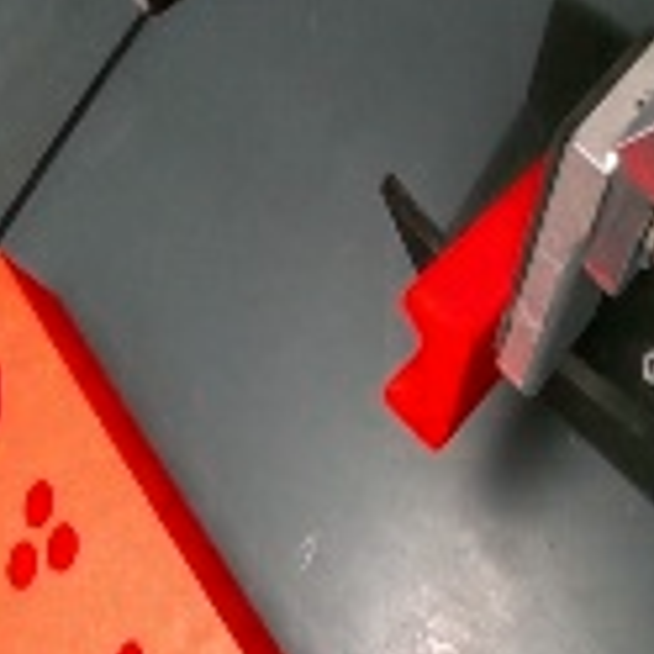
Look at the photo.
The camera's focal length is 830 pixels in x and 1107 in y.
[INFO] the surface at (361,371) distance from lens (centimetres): 37
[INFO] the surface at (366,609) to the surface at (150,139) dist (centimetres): 22
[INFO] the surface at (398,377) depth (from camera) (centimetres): 27
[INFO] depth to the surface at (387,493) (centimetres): 36
